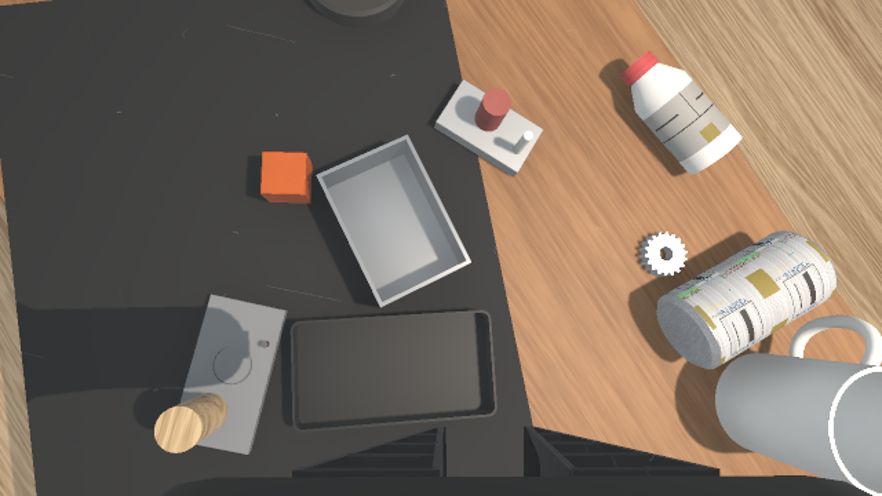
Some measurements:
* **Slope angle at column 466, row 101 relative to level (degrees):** 0 degrees
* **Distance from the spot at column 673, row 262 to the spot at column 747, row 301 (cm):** 6.8 cm
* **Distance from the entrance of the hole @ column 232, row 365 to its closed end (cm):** 0.3 cm
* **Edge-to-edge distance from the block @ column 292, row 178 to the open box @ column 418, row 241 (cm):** 0.9 cm
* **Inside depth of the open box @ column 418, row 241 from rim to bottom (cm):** 3.7 cm
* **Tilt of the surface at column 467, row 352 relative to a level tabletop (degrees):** 0 degrees
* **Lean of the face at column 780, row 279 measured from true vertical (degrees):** 75 degrees
